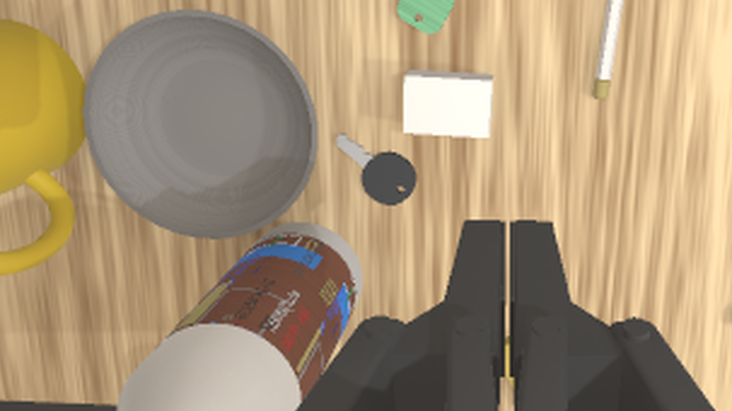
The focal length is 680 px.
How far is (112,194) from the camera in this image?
1.275 ft

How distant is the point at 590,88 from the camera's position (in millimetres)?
311

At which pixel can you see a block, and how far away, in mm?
(448, 102), 312 mm

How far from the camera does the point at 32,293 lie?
42.1cm

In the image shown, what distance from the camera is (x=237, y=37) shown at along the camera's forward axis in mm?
329

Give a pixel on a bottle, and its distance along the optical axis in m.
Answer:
(221,388), 0.256 m

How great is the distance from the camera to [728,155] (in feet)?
1.004

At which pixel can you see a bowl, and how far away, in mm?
(201,124), 359 mm

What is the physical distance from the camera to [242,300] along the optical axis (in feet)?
0.968
